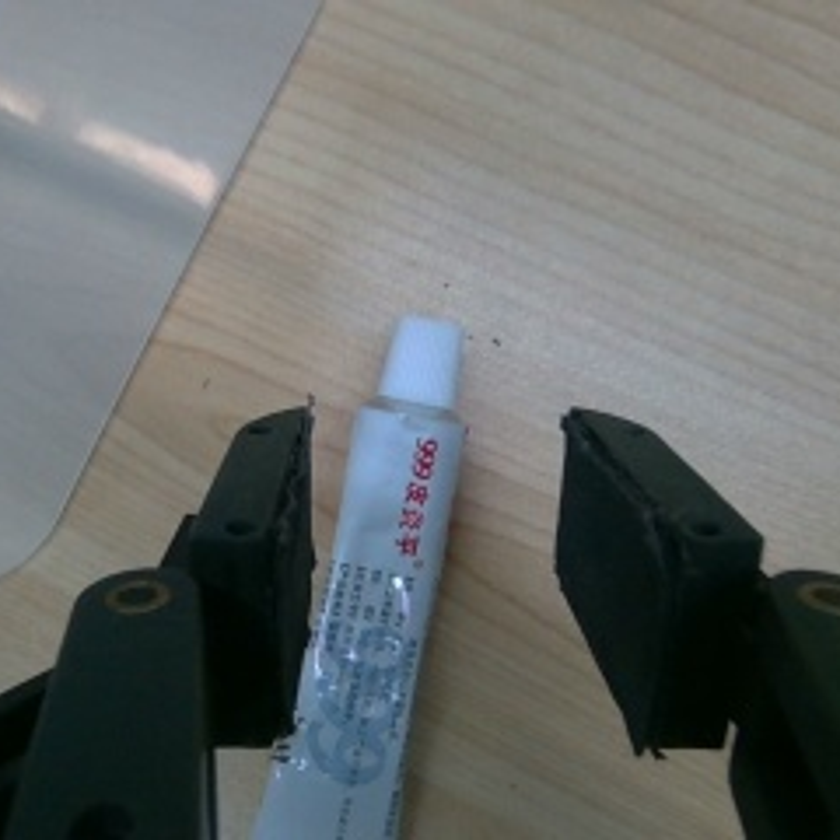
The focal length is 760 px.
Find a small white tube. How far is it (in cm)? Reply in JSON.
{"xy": [330, 799], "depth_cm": 13.5}
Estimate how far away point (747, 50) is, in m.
0.157
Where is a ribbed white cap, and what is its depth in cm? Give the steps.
Pixel: (421, 362)
Endpoints: (416, 399), (432, 320)
Apparent size = √((432 - 416)² + (399 - 320)²) = 81 px
Real size ≈ 1.6 cm
Distance from the camera = focal length · real size / apparent size = 760 · 1.6 / 81 = 15.0 cm
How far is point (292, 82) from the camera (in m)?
0.164
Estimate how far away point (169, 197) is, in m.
0.163
